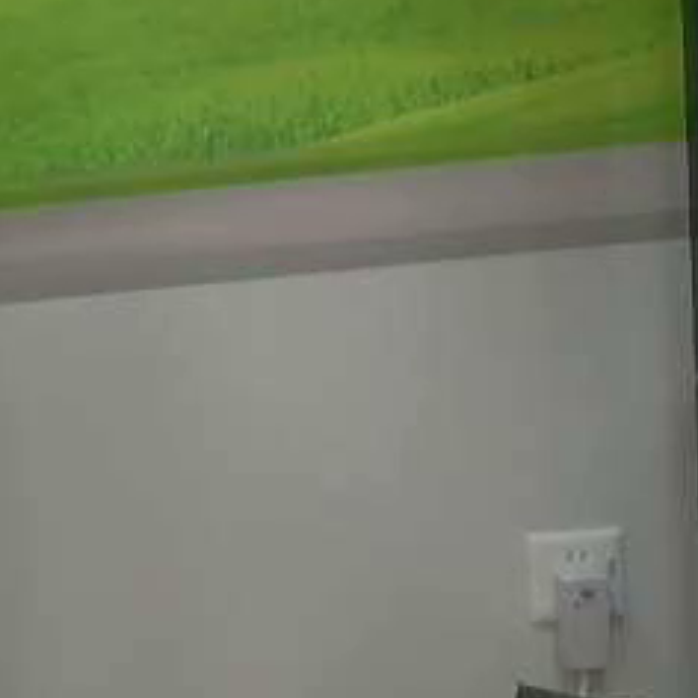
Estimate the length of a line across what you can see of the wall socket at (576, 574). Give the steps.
Physical span ≈ 8.0 cm
Edge pixels: (531, 577), (623, 572)
Apparent span = √((623 - 531)² + (577 - 572)²) = 92 px
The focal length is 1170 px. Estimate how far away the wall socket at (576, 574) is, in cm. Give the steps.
Depth = focal length × physical span / apparent span = 1170 × 8.0 / 92 = 101.7 cm
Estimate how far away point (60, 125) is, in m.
1.025
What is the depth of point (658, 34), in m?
0.984
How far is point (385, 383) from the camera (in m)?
1.041
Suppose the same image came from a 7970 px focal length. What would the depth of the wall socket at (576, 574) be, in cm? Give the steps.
Depth = focal length × physical span / apparent span = 7970 × 8.0 / 92 = 693.0 cm
